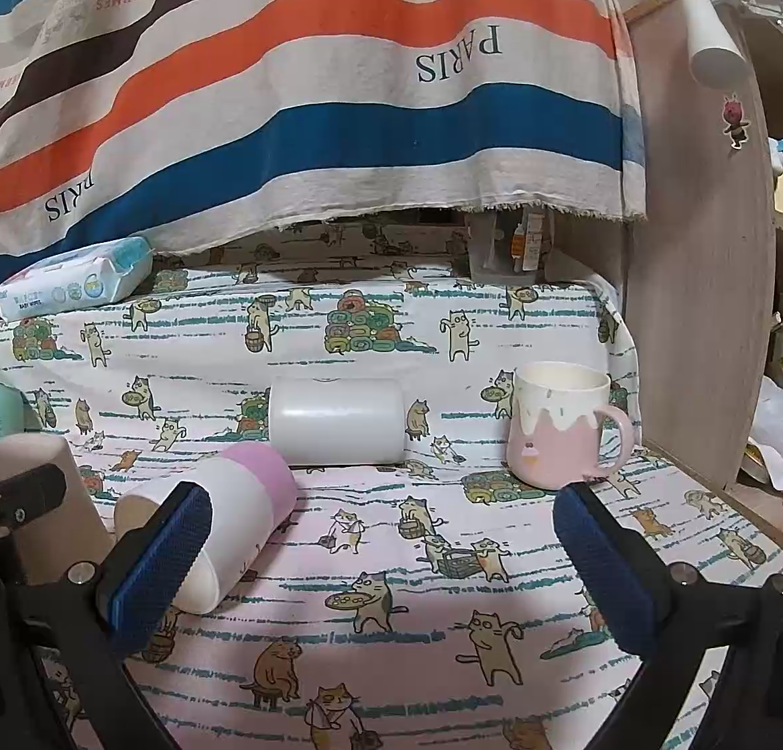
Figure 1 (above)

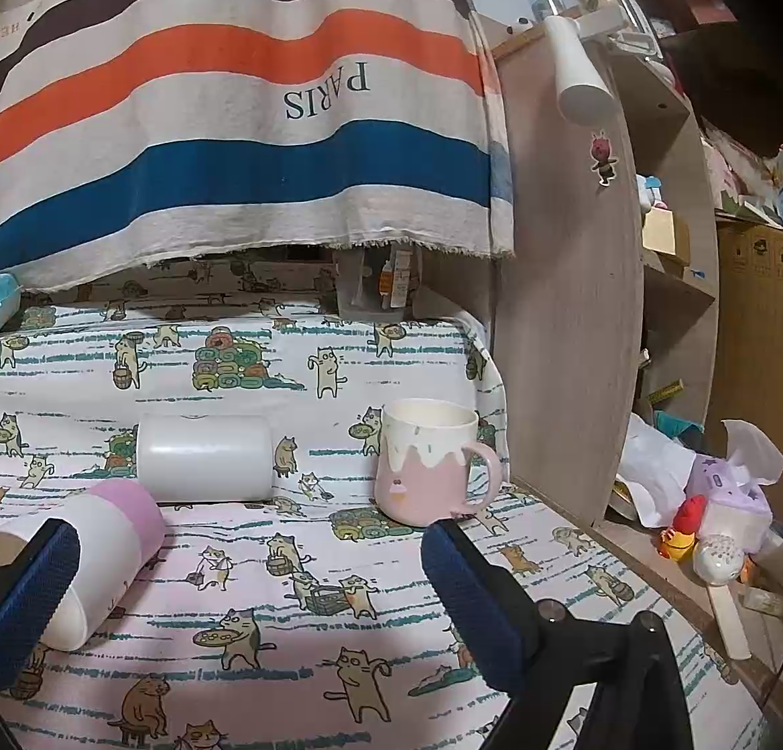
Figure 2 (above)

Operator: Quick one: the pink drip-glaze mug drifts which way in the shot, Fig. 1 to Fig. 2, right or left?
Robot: left
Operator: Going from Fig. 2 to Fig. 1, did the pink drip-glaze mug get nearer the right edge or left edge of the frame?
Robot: right edge
